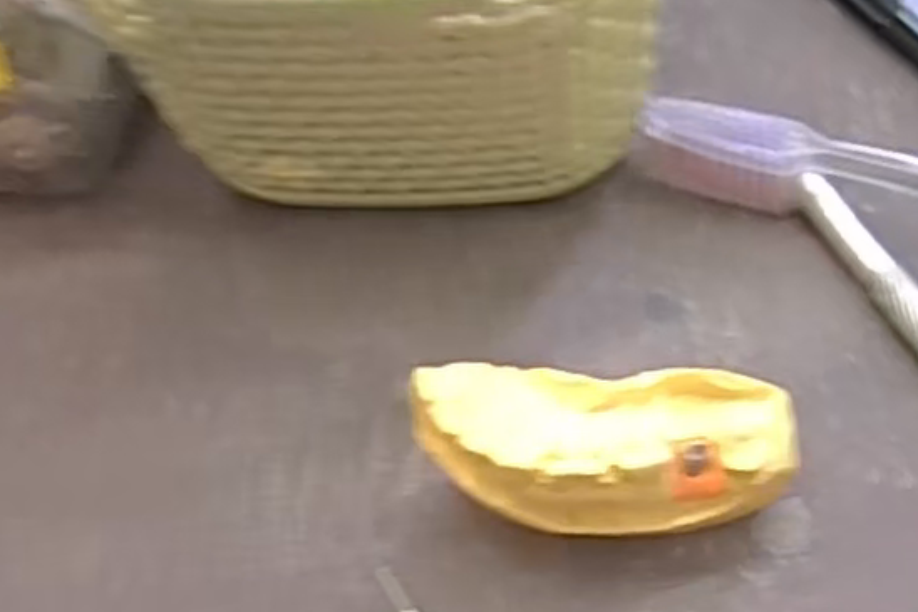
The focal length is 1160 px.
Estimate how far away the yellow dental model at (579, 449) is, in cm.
20.9
